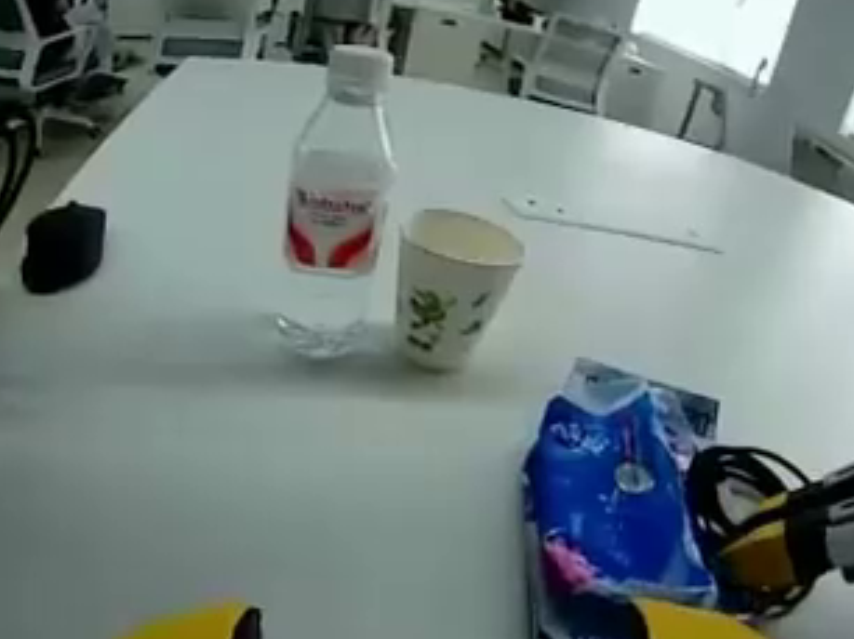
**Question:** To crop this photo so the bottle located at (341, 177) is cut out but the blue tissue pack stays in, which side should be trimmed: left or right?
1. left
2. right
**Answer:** 1.

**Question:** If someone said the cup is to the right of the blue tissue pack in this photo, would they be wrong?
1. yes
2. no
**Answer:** 1.

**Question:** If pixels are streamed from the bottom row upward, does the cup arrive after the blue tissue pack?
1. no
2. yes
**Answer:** 2.

